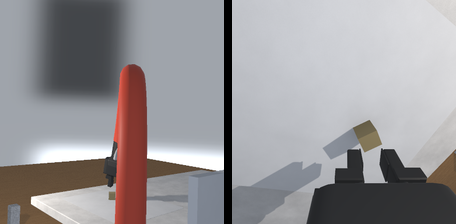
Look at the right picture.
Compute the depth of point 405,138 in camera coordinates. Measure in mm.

Around 211 mm

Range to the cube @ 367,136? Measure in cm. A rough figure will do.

Around 16 cm

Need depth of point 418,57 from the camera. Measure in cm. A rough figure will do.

Around 15 cm

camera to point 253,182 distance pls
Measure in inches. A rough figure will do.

Around 8 in

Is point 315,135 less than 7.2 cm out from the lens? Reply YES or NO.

NO

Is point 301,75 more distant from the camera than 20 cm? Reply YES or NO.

NO

